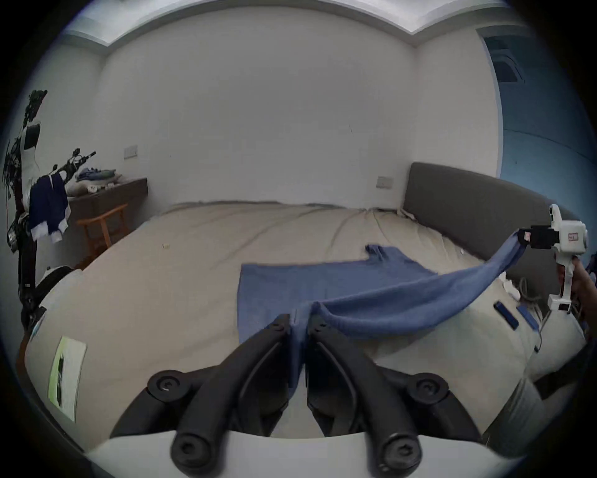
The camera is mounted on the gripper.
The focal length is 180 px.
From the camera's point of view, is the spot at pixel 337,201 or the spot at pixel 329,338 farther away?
The spot at pixel 337,201

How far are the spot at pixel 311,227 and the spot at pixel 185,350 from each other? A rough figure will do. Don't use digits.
Seventy-four centimetres

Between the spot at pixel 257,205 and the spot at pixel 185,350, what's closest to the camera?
The spot at pixel 185,350

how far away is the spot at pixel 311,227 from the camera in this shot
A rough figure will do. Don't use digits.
Eighty-eight centimetres

